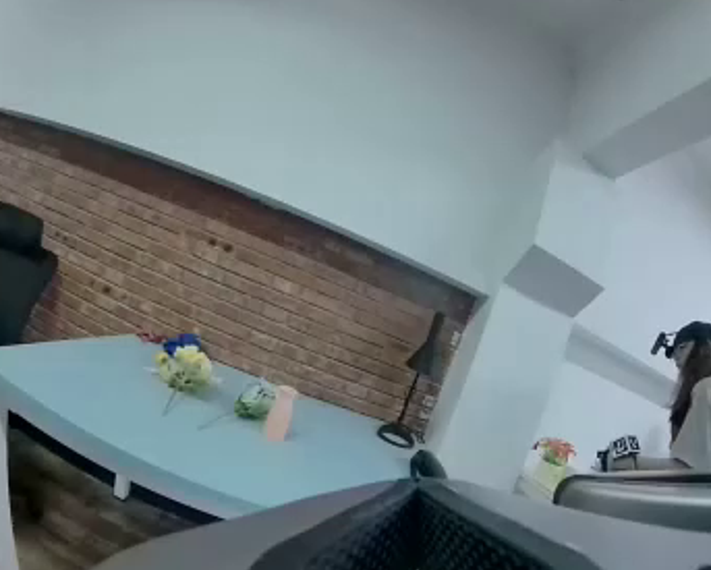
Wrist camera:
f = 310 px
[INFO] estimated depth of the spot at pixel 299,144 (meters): 1.23
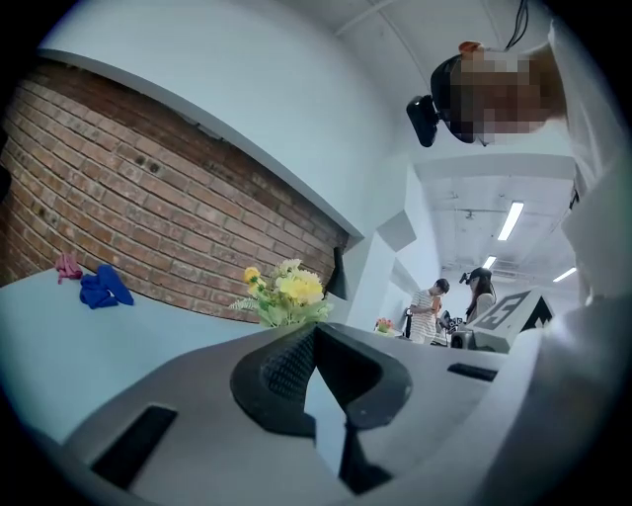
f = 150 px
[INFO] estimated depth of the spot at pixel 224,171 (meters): 0.51
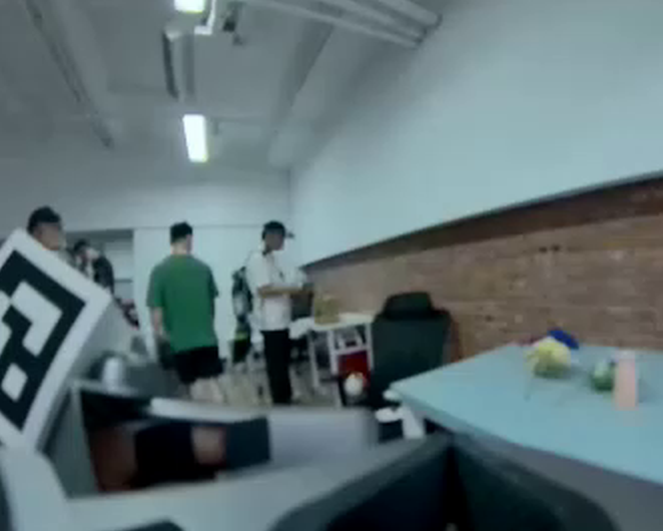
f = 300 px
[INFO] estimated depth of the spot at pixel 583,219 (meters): 0.94
